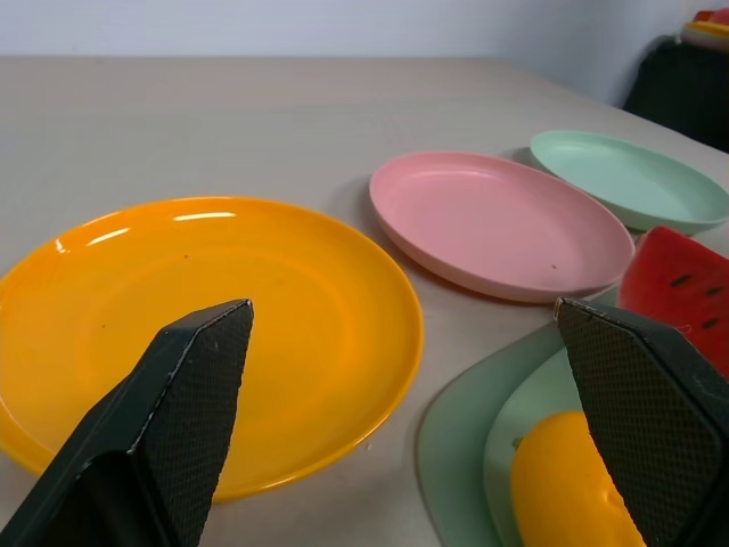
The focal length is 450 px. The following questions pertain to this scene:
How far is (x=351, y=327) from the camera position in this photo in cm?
23.1

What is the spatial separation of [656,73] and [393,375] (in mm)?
1128

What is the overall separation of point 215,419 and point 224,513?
0.314ft

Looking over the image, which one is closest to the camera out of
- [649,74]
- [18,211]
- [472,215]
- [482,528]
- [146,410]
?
[146,410]

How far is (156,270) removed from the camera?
246 millimetres

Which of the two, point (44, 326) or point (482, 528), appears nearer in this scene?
point (482, 528)

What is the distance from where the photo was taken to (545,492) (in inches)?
5.32

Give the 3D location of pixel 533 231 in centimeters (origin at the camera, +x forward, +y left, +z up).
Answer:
(34.7, -13.0, 3.4)

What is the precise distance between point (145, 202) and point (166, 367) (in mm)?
272

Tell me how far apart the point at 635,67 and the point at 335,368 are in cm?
122.2

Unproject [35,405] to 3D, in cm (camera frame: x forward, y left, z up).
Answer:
(17.0, 12.7, -5.0)

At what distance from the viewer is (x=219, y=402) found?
8.1cm

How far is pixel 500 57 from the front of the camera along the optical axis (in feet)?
3.004

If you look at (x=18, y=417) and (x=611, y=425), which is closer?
(x=611, y=425)

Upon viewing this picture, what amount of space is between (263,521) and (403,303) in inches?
4.86

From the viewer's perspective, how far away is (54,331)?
0.661ft

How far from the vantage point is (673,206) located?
16.79 inches

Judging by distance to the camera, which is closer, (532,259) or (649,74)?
(532,259)

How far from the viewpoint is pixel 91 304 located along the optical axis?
0.219 m

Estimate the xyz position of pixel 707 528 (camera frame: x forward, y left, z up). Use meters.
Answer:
(0.061, -0.047, -0.035)

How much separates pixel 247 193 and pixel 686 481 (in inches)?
12.30

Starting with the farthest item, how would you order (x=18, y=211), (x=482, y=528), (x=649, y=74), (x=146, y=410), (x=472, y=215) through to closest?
(x=649, y=74), (x=472, y=215), (x=18, y=211), (x=482, y=528), (x=146, y=410)

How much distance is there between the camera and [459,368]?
0.222 meters
